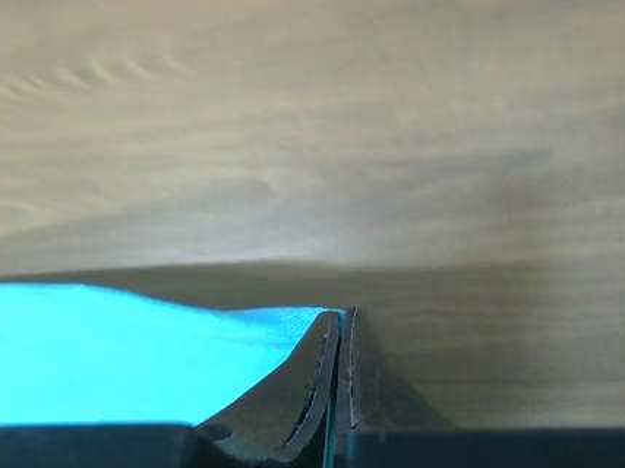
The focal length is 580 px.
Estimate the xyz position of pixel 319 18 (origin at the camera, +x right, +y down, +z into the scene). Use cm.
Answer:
(0.4, -10.5, 28.5)

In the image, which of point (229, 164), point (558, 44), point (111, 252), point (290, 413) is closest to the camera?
point (290, 413)

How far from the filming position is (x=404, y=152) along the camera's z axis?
0.267 meters

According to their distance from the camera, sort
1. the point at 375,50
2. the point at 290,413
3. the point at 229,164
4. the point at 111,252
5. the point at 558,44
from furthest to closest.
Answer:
the point at 111,252 → the point at 229,164 → the point at 375,50 → the point at 558,44 → the point at 290,413

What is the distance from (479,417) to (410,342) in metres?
0.046

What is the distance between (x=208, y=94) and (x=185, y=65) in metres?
0.021

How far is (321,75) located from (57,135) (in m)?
0.158

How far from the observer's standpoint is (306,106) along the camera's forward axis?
0.285 metres

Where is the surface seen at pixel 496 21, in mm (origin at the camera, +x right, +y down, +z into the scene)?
(82, -95, 254)

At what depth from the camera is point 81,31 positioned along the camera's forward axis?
0.333m

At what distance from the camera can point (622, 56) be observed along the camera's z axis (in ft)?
0.770

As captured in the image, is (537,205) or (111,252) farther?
(111,252)

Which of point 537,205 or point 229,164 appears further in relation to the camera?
point 229,164

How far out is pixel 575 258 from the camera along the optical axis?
240 millimetres

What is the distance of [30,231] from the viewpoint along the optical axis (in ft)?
1.125

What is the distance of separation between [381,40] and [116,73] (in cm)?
14.7

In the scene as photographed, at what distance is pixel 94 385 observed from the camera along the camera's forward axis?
0.280 metres

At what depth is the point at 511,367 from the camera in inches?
9.82

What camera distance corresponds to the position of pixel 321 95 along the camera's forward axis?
283mm

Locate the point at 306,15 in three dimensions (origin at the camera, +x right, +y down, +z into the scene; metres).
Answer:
(-0.002, -0.107, 0.287)

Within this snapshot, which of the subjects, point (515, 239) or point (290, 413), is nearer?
point (290, 413)

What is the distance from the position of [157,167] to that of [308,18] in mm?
110

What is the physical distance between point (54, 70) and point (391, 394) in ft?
1.040
